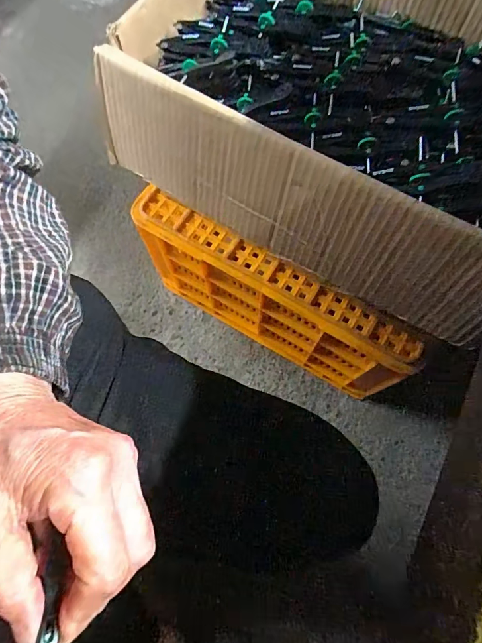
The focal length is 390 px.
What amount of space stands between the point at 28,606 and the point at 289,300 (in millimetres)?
447

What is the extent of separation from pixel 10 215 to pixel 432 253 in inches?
12.30

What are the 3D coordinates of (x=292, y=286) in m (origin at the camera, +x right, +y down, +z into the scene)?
(0.075, -0.051, 0.561)

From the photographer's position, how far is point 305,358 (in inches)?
29.67

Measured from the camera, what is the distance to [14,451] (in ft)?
0.52

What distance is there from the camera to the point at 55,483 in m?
0.15

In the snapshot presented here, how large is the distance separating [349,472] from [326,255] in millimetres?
208

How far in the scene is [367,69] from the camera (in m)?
0.37

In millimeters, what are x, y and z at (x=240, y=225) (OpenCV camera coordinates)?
(-1, -103, 417)

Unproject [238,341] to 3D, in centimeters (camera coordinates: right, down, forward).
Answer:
(-0.5, 4.3, 81.2)

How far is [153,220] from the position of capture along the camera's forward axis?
59.0cm

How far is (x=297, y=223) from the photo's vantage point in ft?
1.22

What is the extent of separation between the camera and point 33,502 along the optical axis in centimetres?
15.8

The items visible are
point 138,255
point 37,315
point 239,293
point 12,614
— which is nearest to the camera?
point 12,614

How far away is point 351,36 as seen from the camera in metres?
0.38

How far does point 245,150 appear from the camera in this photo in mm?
343

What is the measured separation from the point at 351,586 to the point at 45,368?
338 mm

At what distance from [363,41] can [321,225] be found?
0.20 meters

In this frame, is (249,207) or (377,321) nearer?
(249,207)

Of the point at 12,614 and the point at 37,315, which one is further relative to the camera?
the point at 37,315

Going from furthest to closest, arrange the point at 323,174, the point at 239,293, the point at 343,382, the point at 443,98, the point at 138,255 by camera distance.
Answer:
the point at 138,255, the point at 343,382, the point at 239,293, the point at 443,98, the point at 323,174

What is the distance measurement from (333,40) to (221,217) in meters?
0.21

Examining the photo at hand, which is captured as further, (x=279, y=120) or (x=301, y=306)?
(x=301, y=306)
